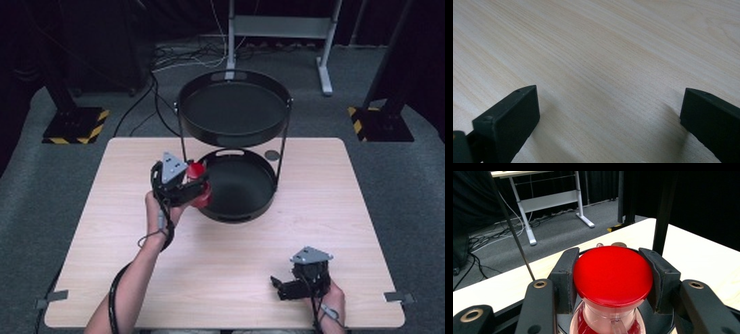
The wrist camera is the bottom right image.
quick q: the surface at 697,271 farther from cam than the surface at 496,323?
=> Yes.
Which one is less deep in the scene, the jar at 612,283 or the surface at 625,193? Use a full sentence.
=> For the jar at 612,283 versus the surface at 625,193, closer to the camera is the jar at 612,283.
What's the length of the vector from the jar at 612,283 to the surface at 625,193? Use a full sentence.
=> The vector from the jar at 612,283 to the surface at 625,193 has a length of 1.51 m.
Which is closer: the surface at 533,212, the surface at 503,270? Use a full sentence.
=> Comparing how far the surface at 533,212 and the surface at 503,270 are from the camera, the nearer is the surface at 503,270.
Can you tell me whether the surface at 636,177 or the surface at 612,214 is closer to the camera? Use a full sentence.
=> Of the surface at 636,177 and the surface at 612,214, the camera is closer to the surface at 636,177.
